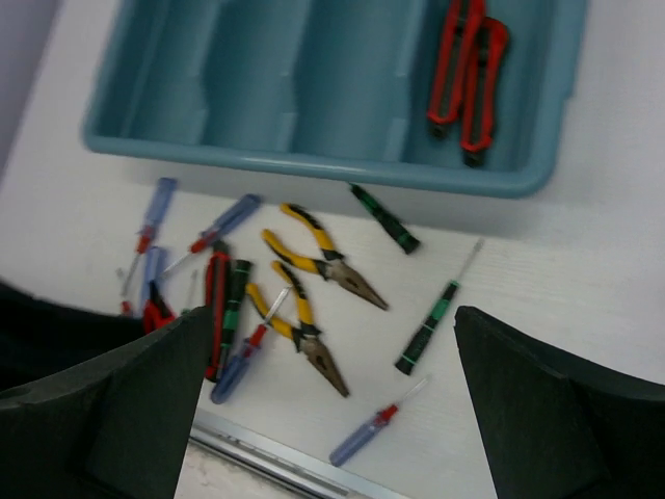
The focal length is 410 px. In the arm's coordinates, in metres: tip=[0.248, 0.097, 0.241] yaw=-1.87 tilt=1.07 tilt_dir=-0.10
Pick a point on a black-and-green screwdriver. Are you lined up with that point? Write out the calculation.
Black-and-green screwdriver: at (419, 342)
Going straight down, the gripper lands at: (427, 326)
Error right in the picture: about -0.008 m
Error up in the picture: about -0.014 m
Picture right, in the arm's axes = (cos(yaw), sin(yaw)) = (cos(-1.87), sin(-1.87)) = (-0.295, -0.956)
Picture up, in the arm's axes = (-sin(yaw), cos(yaw)) = (0.956, -0.295)
Move = error right * picture right + error up * picture up = -0.008 * (-0.295, -0.956) + (-0.014) * (0.956, -0.295) = (-0.011, 0.012) m
Goal = tip + move = (0.248, 0.097) + (-0.011, 0.012) = (0.237, 0.109) m
Distance to move = sqrt((-0.011)^2 + 0.012^2) = 0.016 m
Lined up (within 0.02 m)? 0.016 < 0.02, so yes
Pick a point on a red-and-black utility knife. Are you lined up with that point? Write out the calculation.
Red-and-black utility knife: at (493, 35)
Going straight down, the gripper lands at: (427, 326)
Error right in the picture: about 0.079 m
Error up in the picture: about 0.273 m
Picture right, in the arm's axes = (cos(yaw), sin(yaw)) = (cos(-1.87), sin(-1.87)) = (-0.295, -0.956)
Picture up, in the arm's axes = (-sin(yaw), cos(yaw)) = (0.956, -0.295)
Move = error right * picture right + error up * picture up = 0.079 * (-0.295, -0.956) + 0.273 * (0.956, -0.295) = (0.238, -0.156) m
Goal = tip + move = (0.248, 0.097) + (0.238, -0.156) = (0.486, -0.059) m
Distance to move = sqrt(0.238^2 + (-0.156)^2) = 0.285 m
Lined up (within 0.02 m)? 0.285 >= 0.02, so no
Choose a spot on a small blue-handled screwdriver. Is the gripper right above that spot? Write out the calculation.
Small blue-handled screwdriver: at (364, 436)
Going straight down, the gripper lands at: (427, 326)
Error right in the picture: about -0.063 m
Error up in the picture: about -0.100 m
Picture right, in the arm's axes = (cos(yaw), sin(yaw)) = (cos(-1.87), sin(-1.87)) = (-0.295, -0.956)
Picture up, in the arm's axes = (-sin(yaw), cos(yaw)) = (0.956, -0.295)
Move = error right * picture right + error up * picture up = -0.063 * (-0.295, -0.956) + (-0.100) * (0.956, -0.295) = (-0.077, 0.090) m
Goal = tip + move = (0.248, 0.097) + (-0.077, 0.090) = (0.171, 0.187) m
Distance to move = sqrt((-0.077)^2 + 0.090^2) = 0.118 m
Lined up (within 0.02 m)? 0.118 >= 0.02, so no
